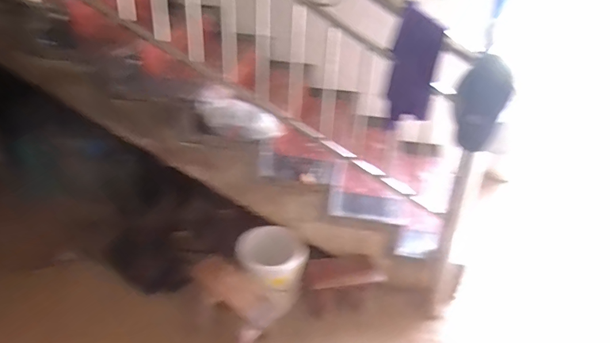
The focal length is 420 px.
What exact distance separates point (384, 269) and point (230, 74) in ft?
3.30

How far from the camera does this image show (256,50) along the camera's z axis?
159.2 centimetres

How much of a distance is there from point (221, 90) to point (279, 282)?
779 millimetres

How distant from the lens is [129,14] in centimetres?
160.5

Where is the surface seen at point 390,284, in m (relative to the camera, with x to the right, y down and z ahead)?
(0.353, 0.467, 1.739)

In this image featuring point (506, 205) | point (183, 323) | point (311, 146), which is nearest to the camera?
point (183, 323)

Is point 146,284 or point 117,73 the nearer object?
point 117,73

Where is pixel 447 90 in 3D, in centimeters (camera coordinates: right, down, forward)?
(48.3, -27.4, 142.8)

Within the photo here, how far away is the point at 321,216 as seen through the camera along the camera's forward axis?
68.65 inches

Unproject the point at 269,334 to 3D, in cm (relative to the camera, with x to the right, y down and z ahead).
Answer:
(-13.5, 61.1, 157.7)

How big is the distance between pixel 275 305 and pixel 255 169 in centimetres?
53.0

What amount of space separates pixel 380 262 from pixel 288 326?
0.46 m

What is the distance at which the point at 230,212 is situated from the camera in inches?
85.06

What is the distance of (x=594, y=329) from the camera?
1.70 meters

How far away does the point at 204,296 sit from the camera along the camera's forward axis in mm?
1661

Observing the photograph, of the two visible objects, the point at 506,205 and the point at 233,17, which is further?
the point at 506,205

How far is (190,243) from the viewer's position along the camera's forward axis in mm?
2009

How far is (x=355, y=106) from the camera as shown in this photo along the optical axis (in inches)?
66.08

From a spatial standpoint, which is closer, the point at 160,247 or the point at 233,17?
the point at 233,17

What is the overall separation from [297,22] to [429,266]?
1108 millimetres

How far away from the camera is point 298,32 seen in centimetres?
149.8

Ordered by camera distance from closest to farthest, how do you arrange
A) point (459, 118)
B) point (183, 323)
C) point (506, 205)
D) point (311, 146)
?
point (459, 118) → point (183, 323) → point (311, 146) → point (506, 205)

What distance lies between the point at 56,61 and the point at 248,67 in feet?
2.64
